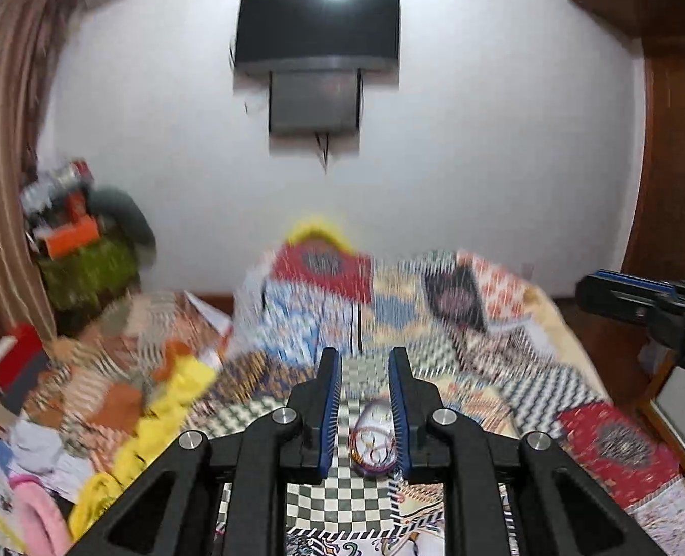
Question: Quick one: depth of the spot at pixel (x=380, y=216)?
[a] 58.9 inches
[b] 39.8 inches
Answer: a

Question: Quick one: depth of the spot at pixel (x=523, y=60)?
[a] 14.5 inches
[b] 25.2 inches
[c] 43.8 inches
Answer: c

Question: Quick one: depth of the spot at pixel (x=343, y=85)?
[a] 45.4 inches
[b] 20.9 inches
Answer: a

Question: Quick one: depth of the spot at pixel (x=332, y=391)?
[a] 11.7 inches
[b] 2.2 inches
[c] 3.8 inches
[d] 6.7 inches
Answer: c

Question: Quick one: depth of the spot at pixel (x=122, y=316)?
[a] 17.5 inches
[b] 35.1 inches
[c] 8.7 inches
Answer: b

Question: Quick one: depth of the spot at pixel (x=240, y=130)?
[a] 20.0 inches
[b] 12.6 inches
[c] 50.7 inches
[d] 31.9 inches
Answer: c

